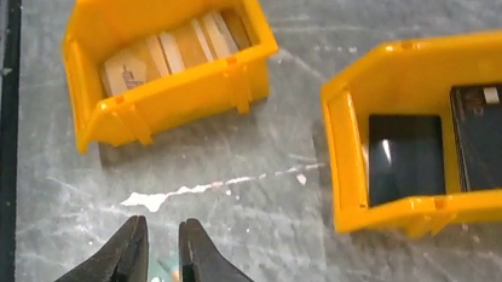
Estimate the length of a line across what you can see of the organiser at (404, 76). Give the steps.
Real size ≈ 12.5 cm
Edge pixels: (439, 37), (447, 225)
Size in pixels = √((447 − 439)² + (225 − 37)²) = 188 px
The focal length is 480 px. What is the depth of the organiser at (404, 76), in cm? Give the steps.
Depth = focal length × real size / size in pixels = 480 × 12.5 / 188 = 31.9 cm
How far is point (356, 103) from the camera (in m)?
0.374
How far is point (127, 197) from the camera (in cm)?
41.4
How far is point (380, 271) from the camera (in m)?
0.347
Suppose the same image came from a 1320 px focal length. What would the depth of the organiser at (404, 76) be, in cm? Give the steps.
Depth = focal length × real size / size in pixels = 1320 × 12.5 / 188 = 87.8 cm
